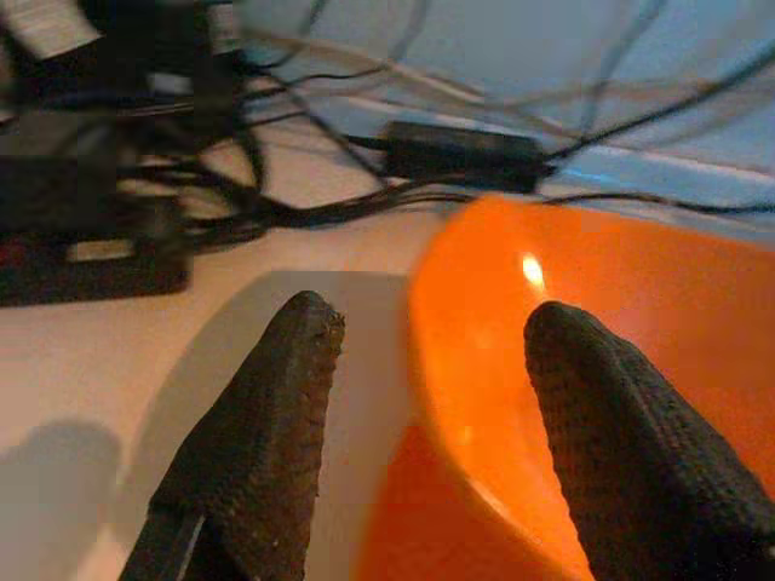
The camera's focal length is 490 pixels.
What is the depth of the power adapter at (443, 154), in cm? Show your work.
Real size ≈ 14.4 cm
Edges: (383, 147), (550, 167)
Size in the image = √((550 − 383)² + (167 − 147)²) = 168 px
Distance = focal length × real size / size in the image = 490 × 14.4 / 168 = 42.0 cm
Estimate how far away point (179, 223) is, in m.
0.263
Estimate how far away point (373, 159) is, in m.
0.434
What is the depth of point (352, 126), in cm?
45.3
